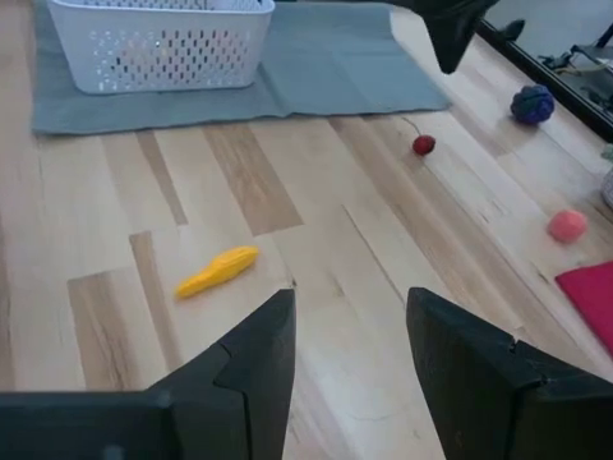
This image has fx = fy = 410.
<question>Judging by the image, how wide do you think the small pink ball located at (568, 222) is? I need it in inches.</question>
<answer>1.3 in wide.</answer>
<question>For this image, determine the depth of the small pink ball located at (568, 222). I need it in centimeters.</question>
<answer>The depth is 40.0 cm.</answer>
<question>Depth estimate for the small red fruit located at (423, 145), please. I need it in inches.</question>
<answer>It's 17.4 in away.</answer>
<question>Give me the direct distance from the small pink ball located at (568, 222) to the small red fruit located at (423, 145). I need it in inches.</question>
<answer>That's roughly 6.4 in.</answer>
